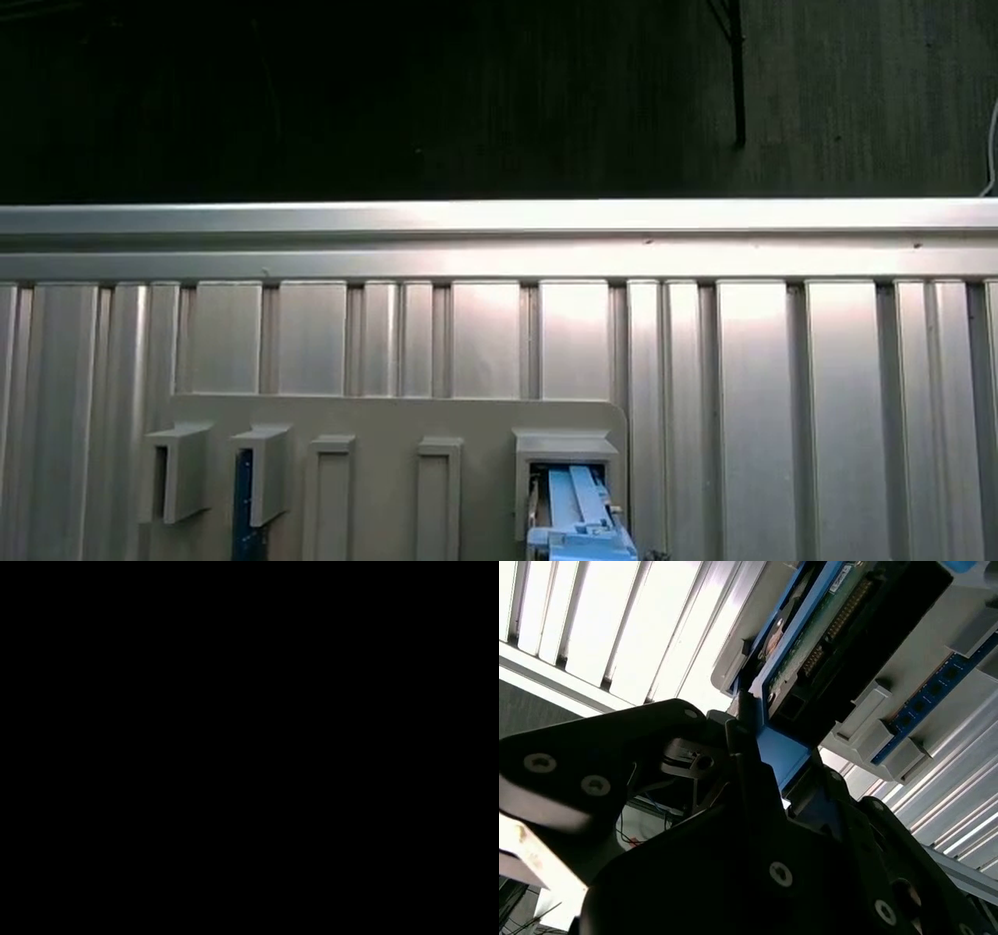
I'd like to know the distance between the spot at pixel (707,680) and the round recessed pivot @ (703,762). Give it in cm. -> 16.9
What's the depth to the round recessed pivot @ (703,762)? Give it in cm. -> 10.9
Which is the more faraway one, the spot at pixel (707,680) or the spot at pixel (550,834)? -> spot at pixel (707,680)
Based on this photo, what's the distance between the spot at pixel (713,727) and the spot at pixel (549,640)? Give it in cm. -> 21.9
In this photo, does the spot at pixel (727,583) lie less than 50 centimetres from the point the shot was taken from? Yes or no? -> Yes
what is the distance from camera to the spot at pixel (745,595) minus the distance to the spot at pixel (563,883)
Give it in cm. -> 16.6
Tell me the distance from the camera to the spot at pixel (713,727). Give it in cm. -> 11.3
